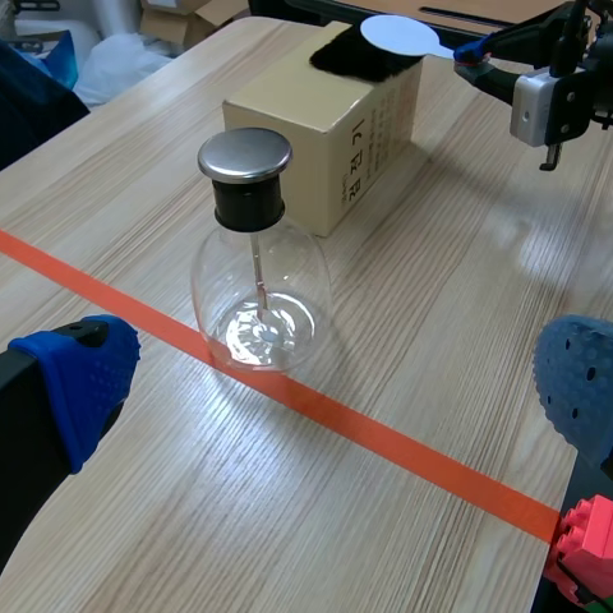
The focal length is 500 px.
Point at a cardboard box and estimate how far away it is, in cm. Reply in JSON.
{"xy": [346, 127], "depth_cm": 37.8}
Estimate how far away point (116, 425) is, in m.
0.33
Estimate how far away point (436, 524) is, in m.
0.29
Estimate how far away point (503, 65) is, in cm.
60.5
